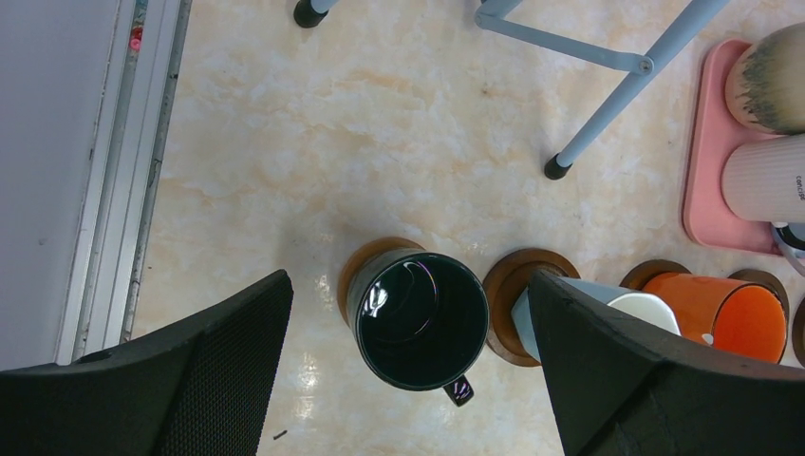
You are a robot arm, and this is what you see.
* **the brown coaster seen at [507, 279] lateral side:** right
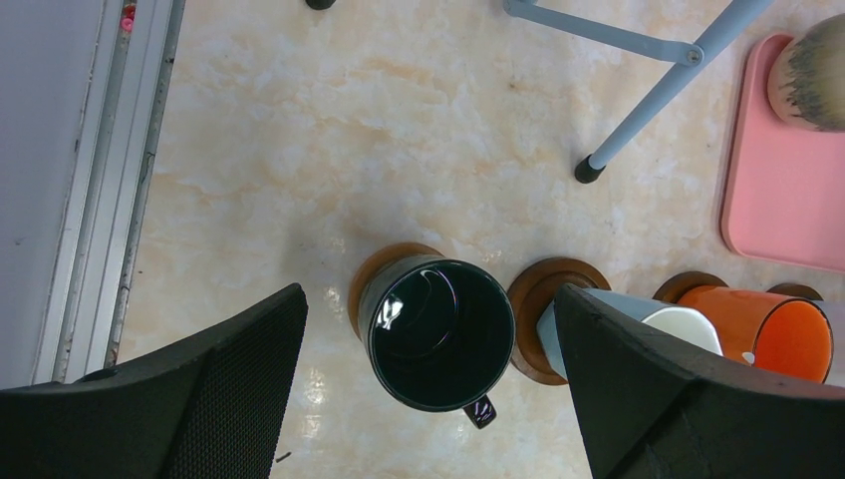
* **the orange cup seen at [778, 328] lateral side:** right
